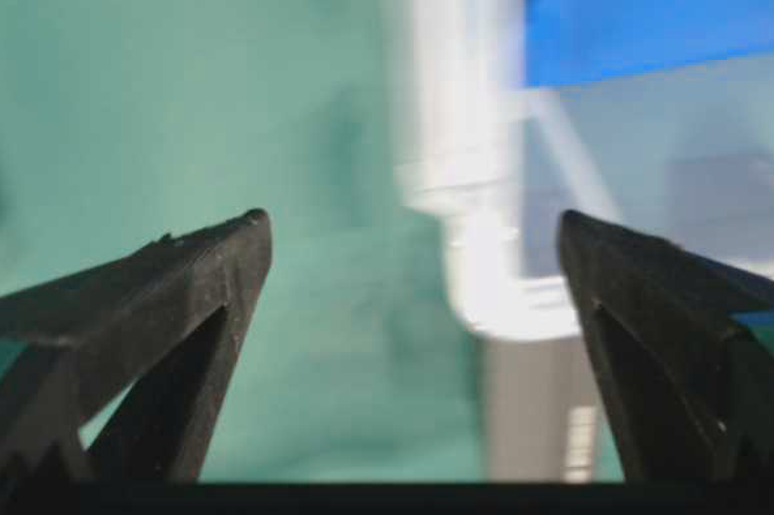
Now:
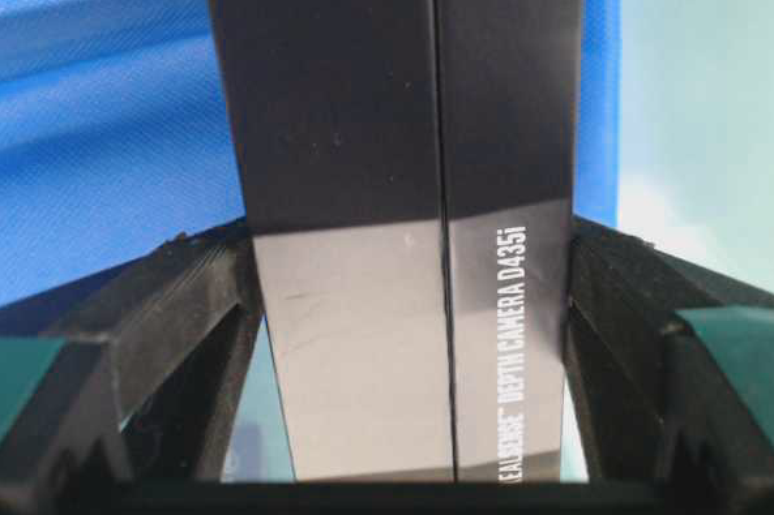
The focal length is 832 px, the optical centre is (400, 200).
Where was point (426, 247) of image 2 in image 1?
out of view
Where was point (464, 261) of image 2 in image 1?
out of view
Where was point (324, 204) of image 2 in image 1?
out of view
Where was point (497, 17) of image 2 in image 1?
out of view
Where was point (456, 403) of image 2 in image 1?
out of view
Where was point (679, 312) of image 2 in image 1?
on the gripper
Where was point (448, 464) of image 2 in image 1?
out of view
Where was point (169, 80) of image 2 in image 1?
out of view
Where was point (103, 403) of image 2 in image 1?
on the gripper
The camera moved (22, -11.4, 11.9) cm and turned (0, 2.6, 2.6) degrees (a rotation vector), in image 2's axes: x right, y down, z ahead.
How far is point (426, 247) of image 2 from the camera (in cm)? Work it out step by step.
Match in image 1: out of view, so can't triangulate
Estimated depth ≈ 14.2 cm
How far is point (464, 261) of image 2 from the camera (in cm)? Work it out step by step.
Match in image 1: out of view, so can't triangulate
Estimated depth ≈ 14.4 cm
